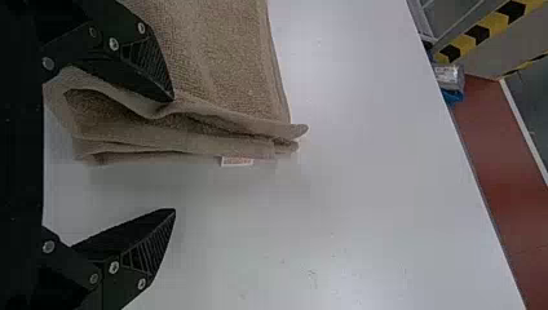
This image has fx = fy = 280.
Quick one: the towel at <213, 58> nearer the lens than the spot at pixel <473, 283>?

yes

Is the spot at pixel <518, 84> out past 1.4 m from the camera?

yes

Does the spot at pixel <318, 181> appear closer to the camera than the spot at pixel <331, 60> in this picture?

yes

